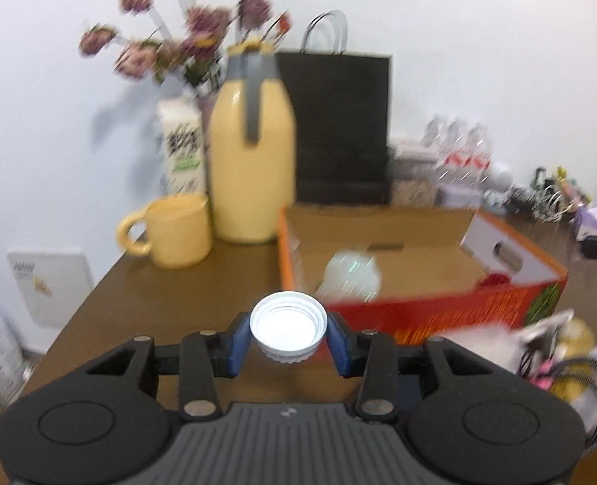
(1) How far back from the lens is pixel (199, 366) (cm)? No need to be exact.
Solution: 8 centimetres
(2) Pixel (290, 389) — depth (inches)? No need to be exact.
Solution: 9 inches
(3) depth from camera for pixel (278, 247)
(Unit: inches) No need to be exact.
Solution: 18 inches
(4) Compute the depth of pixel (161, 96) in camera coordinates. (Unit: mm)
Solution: 596 millimetres
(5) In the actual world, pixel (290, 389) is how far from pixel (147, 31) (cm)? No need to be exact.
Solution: 77 centimetres
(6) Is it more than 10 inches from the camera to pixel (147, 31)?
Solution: yes
